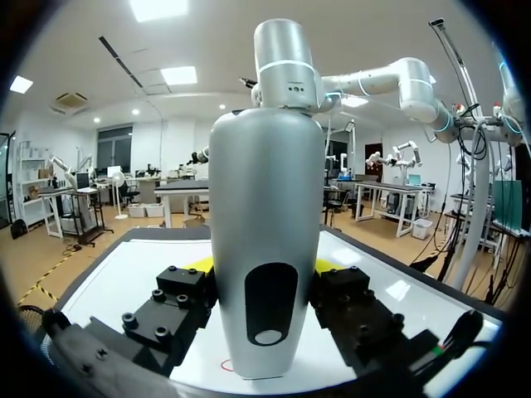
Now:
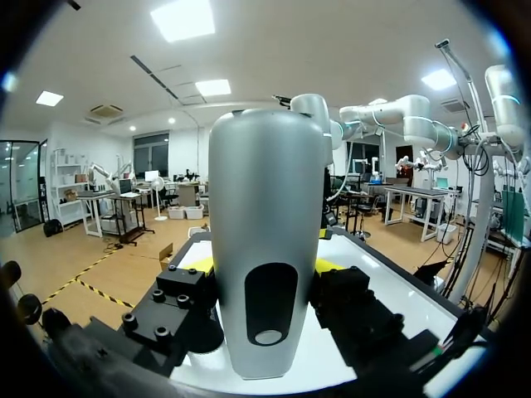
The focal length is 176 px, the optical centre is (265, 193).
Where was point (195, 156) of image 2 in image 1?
[158, 150]
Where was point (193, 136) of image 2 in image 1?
[157, 129]
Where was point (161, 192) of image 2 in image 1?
[121, 189]
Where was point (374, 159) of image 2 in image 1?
[343, 156]
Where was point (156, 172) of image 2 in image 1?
[118, 168]
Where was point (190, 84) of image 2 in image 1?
[156, 70]
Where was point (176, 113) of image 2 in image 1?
[140, 103]
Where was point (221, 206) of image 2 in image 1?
moved
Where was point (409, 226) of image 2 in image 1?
[381, 222]
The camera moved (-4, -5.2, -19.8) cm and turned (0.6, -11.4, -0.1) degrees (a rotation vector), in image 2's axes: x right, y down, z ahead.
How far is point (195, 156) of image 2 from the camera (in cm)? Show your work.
In image 1: (158, 150)
Lens distortion: too large to triangulate
Estimated depth: about 513.6 cm
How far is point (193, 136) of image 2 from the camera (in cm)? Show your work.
In image 1: (157, 129)
Lens distortion: too large to triangulate
Estimated depth: about 505.8 cm
